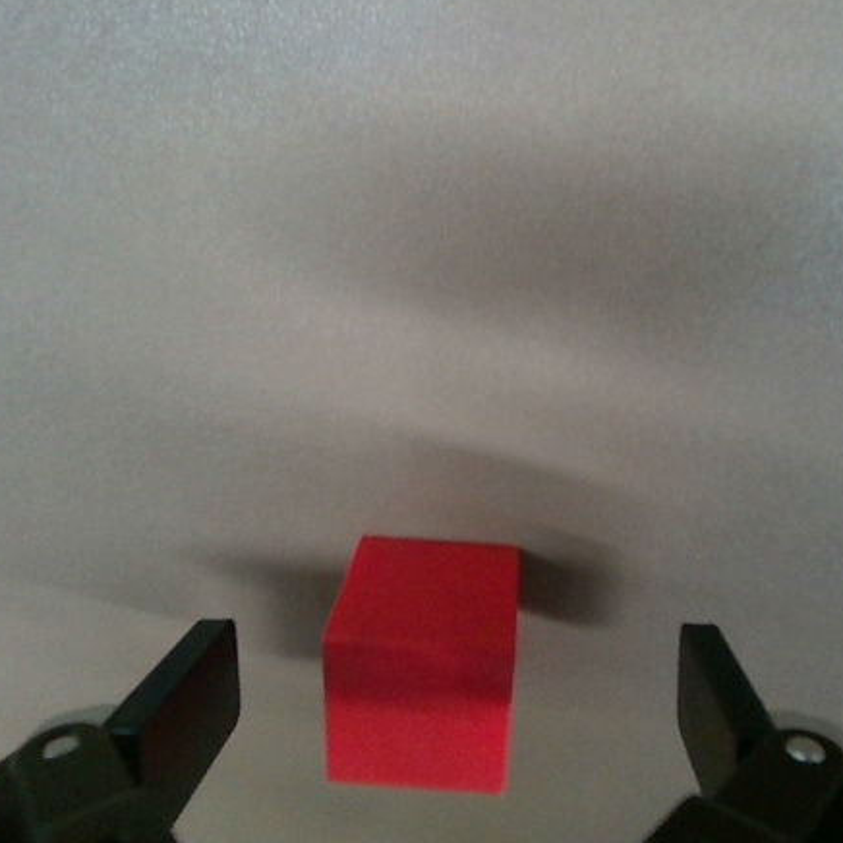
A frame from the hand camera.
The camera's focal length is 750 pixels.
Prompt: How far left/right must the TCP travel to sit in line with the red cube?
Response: 0.005 m left

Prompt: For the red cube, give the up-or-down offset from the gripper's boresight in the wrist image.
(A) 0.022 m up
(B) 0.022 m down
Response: (A)

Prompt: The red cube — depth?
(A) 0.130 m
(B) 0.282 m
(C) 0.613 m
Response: (A)

